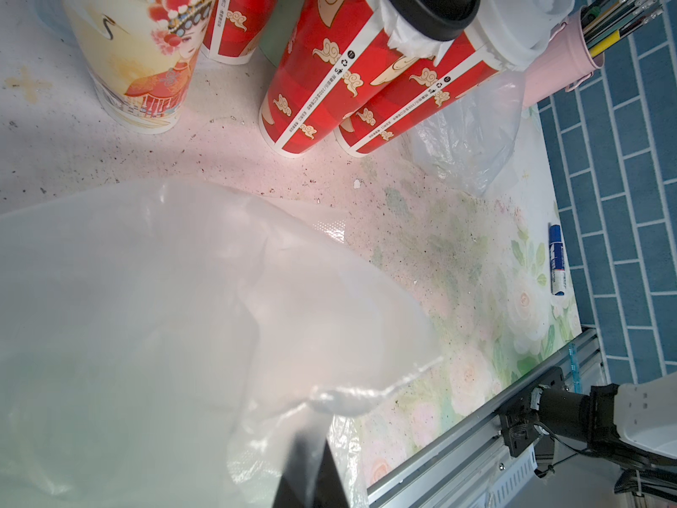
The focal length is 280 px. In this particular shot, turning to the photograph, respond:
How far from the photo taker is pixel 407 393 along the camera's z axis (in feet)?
1.117

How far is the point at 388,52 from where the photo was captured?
0.580ft

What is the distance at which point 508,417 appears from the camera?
0.440m

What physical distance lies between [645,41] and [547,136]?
0.180 m

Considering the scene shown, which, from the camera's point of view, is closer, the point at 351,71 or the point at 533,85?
the point at 351,71

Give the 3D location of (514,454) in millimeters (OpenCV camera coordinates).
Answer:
(257, 278, 433)

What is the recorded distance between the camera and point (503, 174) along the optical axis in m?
0.549

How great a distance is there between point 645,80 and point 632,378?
55.2cm

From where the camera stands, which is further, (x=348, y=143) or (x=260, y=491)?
(x=348, y=143)

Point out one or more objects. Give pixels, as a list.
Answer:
- clear plastic carrier bag (131, 330)
- black lid (430, 13)

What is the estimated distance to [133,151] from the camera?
0.687 ft

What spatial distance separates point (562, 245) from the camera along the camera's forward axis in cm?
60.9

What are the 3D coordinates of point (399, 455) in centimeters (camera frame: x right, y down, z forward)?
(6.8, 21.5, 32.1)

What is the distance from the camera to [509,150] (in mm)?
492

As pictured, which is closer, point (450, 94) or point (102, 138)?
point (102, 138)

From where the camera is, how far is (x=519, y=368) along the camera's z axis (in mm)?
495

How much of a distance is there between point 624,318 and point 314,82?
80.4 cm

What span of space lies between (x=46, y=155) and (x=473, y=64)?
1.002 ft
